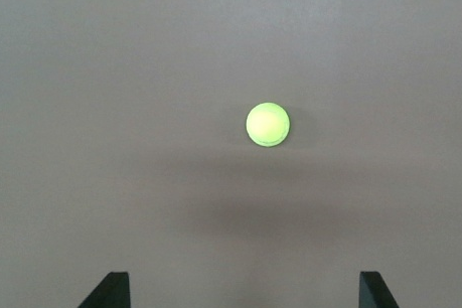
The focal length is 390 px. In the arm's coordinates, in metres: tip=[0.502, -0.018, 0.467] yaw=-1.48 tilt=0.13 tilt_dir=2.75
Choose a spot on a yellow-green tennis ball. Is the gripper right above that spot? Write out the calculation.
Yellow-green tennis ball: at (269, 122)
Where the gripper would land: (281, 116)
Offset right in the image: about -0.018 m
Offset up in the image: about -0.007 m
Image right, in the arm's axes = (cos(yaw), sin(yaw)) = (cos(-1.48), sin(-1.48)) = (0.091, -0.996)
Image up, in the arm's axes = (-sin(yaw), cos(yaw)) = (0.996, 0.091)
Move = offset right * image right + offset up * image up = -0.018 * (0.091, -0.996) + (-0.007) * (0.996, 0.091) = (-0.009, 0.017) m
Target = tip + move = (0.502, -0.018) + (-0.009, 0.017) = (0.493, -0.001) m
Distance to move = sqrt((-0.009)^2 + 0.017^2) = 0.019 m
Lined up (within 0.02 m)? 0.019 < 0.02, so yes
